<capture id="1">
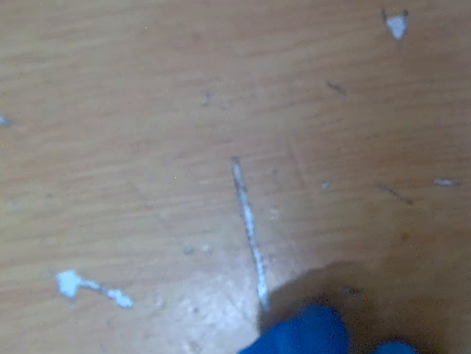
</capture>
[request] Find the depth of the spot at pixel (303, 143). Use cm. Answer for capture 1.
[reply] 7.9
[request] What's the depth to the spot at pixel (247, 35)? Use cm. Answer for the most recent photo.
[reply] 7.7
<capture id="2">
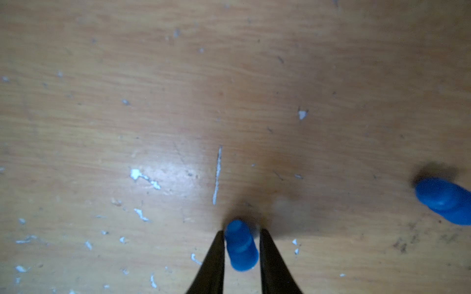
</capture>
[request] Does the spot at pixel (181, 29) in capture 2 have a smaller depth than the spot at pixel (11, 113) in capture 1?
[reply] yes
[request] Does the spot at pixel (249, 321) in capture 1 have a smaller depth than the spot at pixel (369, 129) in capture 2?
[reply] no
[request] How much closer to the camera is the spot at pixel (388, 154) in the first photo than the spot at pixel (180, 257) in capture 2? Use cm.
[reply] 2.8
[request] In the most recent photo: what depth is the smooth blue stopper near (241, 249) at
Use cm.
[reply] 8.0
